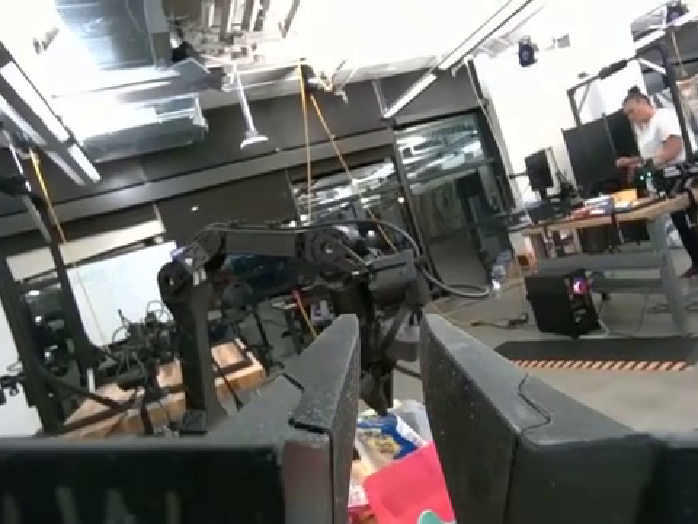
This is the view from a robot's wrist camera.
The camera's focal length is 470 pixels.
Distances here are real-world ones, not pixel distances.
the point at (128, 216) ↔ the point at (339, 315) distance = 5.1 m
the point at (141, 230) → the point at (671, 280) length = 4.8 m
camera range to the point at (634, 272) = 3.7 m
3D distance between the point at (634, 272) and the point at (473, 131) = 2.6 m
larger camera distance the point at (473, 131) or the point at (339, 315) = the point at (473, 131)
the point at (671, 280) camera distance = 3.1 m
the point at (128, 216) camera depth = 5.1 m
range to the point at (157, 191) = 5.2 m
